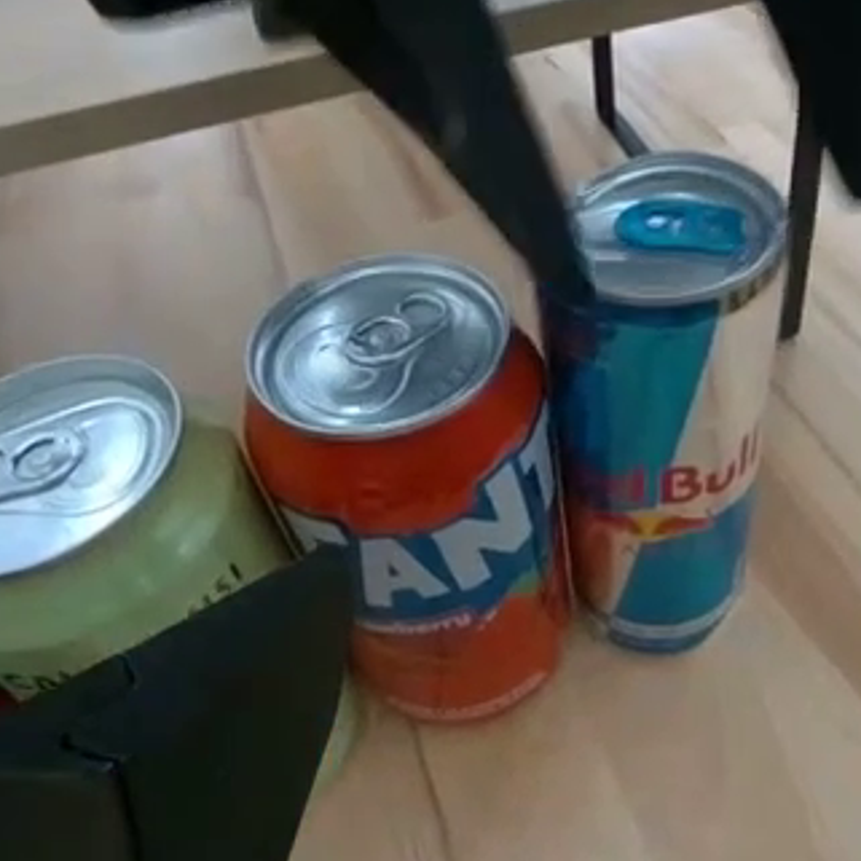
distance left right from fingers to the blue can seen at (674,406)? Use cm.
Roughly 1.6 cm right for the blue can seen at (674,406).
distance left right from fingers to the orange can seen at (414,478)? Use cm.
Roughly 3.6 cm left for the orange can seen at (414,478).
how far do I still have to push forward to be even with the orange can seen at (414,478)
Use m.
I'd say 0.057 m.
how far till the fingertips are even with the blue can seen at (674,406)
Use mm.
Still 75 mm.
